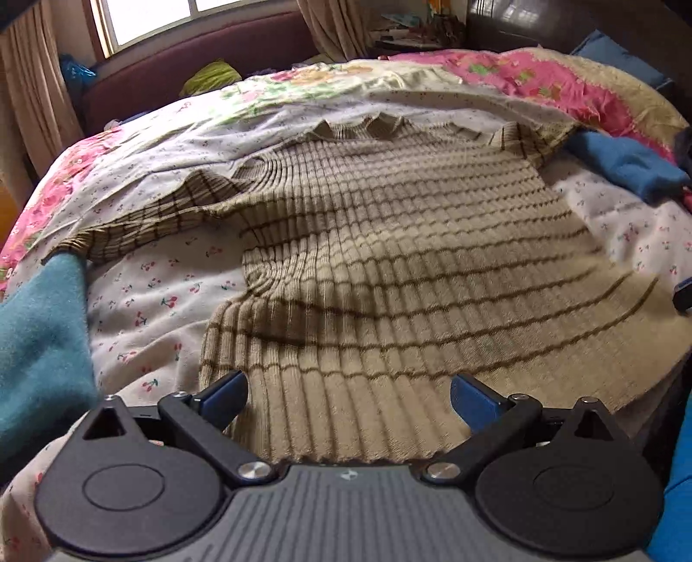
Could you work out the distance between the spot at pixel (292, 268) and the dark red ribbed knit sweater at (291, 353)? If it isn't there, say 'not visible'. not visible
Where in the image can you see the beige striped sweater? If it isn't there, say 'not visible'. (388, 258)
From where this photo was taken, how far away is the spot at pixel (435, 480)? That's 58 mm.
